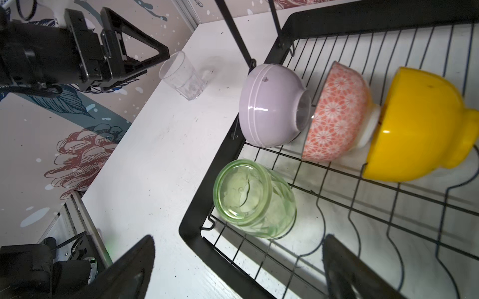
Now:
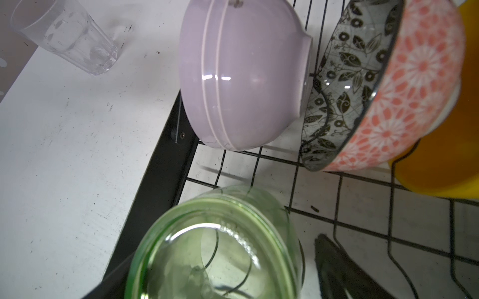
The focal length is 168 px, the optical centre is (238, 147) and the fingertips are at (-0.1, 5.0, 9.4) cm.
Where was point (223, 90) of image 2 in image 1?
[257, 114]
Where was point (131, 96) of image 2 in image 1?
[208, 113]
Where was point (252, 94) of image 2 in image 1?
[271, 117]
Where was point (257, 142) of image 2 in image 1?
[275, 143]
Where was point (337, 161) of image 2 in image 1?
[306, 150]
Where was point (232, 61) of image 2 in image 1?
[262, 101]
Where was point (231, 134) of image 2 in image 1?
[260, 137]
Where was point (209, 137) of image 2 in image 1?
[250, 138]
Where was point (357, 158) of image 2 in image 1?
[315, 149]
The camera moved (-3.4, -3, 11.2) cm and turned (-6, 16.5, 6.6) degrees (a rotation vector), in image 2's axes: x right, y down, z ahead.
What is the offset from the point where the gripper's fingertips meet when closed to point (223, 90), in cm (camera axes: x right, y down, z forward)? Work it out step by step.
Same point in image 1: (257, 114)
Lens distortion: small
Corrected for the turn = (257, 114) rotated by (6, -16.5, -6.6) degrees = (203, 95)
Disparity in x = 203 - 223 = -20 px
Pixels from centre = 203 - 238 = -35 px
Depth = (focal length * move right - pixels from centre * move ahead) / disparity = (168 * (-3.4) - (-35) * 11.2) / (-20) = (-571.2 - (-392)) / (-20) = -179.2 / (-20) = 9.0 cm
Right of the camera ≈ -0.8 cm
Down from the camera ≈ -2.8 cm
From the fingertips = (right, down, depth) - fingertips = (-0.8, -2.8, 9.0) - (-0.1, 5.0, 9.4) = (-0.7, -7.8, -0.4) cm
Between the fingers? no
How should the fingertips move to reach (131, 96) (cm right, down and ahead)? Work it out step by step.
Same point in image 1: (208, 113)
Lens distortion: small, but non-square pixels can throw off triangulation
Depth by eye ≈ 25.5 cm
Right of the camera ≈ -16.3 cm
Down from the camera ≈ -7.3 cm
From the fingertips = (right, down, depth) - fingertips = (-16.3, -7.3, 25.5) - (-0.1, 5.0, 9.4) = (-16.2, -12.3, 16.1) cm
Between the fingers? no
